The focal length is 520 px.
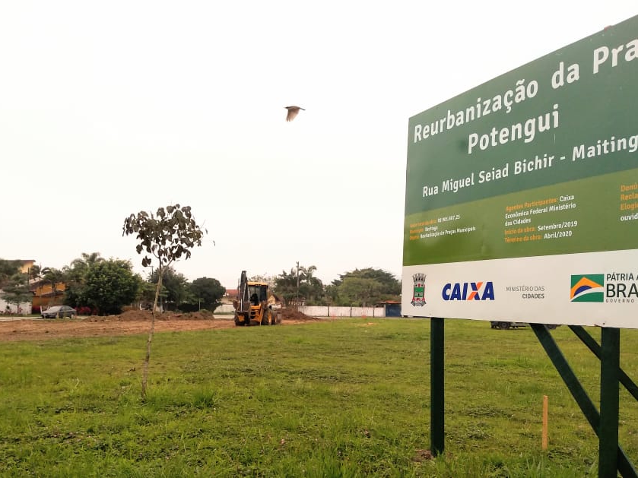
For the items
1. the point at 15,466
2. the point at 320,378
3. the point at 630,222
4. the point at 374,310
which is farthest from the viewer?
the point at 374,310

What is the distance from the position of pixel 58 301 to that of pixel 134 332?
4086cm

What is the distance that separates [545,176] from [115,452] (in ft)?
15.6

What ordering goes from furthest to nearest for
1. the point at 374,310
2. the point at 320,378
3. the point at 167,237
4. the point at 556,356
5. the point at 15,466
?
the point at 374,310 > the point at 320,378 > the point at 167,237 > the point at 15,466 > the point at 556,356

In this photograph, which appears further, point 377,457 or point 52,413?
point 52,413

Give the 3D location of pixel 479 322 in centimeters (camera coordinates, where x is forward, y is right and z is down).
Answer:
(3562, 1081, 564)

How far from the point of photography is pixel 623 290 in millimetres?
3255

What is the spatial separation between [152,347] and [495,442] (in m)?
13.4

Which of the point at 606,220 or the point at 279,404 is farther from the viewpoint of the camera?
the point at 279,404

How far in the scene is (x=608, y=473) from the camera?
3.39 m

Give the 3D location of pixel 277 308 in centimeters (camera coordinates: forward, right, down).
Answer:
(4174, -335, 558)

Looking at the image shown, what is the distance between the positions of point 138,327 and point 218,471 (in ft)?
97.3

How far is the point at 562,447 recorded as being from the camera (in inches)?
233

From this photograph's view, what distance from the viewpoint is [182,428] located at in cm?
618

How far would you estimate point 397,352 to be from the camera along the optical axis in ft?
52.6

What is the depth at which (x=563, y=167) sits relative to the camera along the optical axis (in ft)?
12.3

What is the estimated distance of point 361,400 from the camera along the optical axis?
27.2 ft

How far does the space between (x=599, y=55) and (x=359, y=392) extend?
6.70 m

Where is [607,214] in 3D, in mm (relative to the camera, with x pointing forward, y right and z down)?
(3389, 1837, -155)

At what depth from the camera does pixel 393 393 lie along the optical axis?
892 cm

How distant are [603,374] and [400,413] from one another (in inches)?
168

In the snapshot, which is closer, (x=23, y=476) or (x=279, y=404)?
(x=23, y=476)

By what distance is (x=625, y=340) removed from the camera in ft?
66.4
